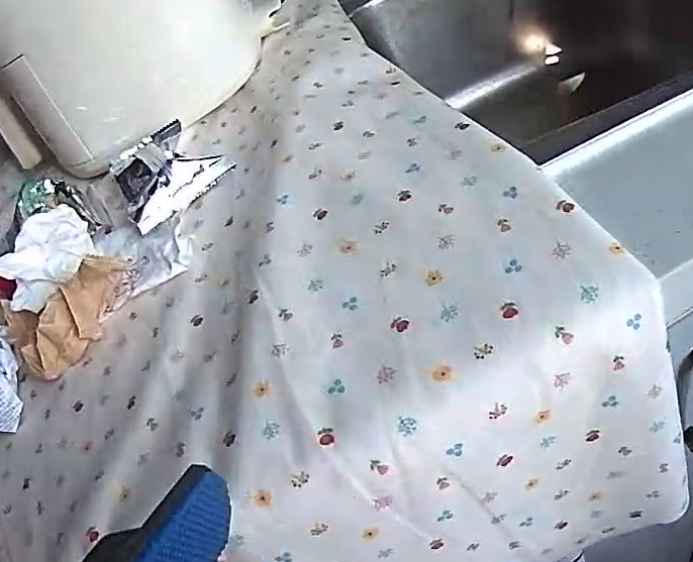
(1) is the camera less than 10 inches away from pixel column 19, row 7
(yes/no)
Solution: no
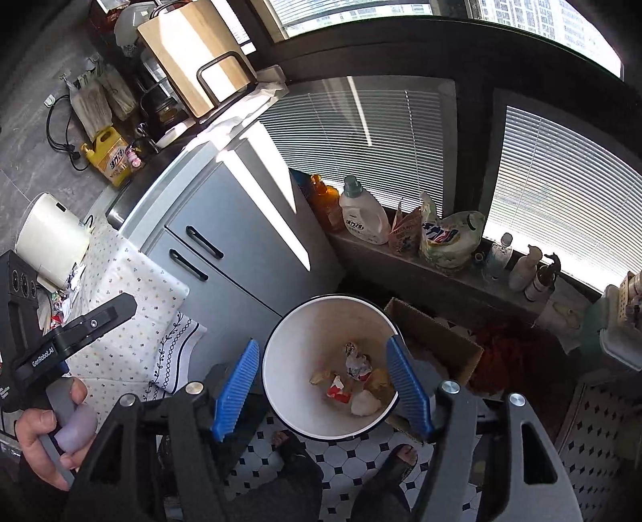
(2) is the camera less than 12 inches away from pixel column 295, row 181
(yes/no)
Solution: no
